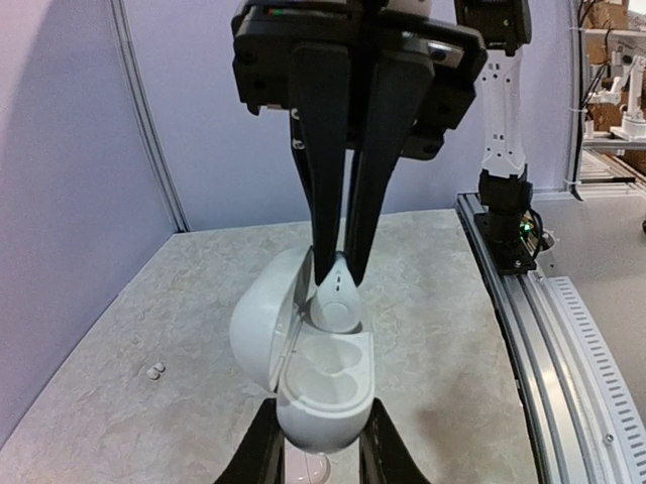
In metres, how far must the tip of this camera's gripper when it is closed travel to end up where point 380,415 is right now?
0.020

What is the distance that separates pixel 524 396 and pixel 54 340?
0.735 metres

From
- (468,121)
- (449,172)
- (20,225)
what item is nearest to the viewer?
(20,225)

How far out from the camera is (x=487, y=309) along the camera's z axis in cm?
43.6

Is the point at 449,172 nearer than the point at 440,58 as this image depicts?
No

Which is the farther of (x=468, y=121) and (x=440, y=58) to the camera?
(x=468, y=121)

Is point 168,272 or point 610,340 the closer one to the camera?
point 610,340

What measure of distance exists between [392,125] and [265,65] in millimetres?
53

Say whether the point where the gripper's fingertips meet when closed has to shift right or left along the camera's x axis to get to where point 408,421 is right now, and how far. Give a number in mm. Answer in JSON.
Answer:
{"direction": "right", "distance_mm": 93}

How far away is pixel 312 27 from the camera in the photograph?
102mm

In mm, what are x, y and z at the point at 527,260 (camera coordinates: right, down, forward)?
(336, 38, 487)

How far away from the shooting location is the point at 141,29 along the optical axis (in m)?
0.663

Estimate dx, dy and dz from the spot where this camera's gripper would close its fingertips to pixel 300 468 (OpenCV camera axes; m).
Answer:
(-0.020, 0.173, 0.191)

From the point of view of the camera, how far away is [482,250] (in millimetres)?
554

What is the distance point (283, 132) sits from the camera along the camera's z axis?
74.5 cm

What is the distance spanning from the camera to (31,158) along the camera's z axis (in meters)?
0.457

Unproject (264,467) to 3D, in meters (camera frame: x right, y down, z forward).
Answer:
(-0.012, 0.049, 0.061)

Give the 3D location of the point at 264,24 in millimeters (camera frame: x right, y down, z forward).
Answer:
(-19, -73, 102)

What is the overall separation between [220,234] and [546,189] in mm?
794

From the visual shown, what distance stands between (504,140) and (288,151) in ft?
1.575

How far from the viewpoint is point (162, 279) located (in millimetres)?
665

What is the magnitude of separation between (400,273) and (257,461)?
506mm

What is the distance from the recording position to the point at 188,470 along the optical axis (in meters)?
0.299

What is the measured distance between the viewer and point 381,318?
1.533 feet

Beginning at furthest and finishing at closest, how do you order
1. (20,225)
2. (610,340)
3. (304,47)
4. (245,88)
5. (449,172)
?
1. (449,172)
2. (20,225)
3. (610,340)
4. (245,88)
5. (304,47)

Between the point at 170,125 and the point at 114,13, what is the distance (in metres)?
0.344

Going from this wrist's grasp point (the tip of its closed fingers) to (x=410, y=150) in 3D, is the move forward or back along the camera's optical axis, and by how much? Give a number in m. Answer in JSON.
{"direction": "forward", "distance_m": 0.064}
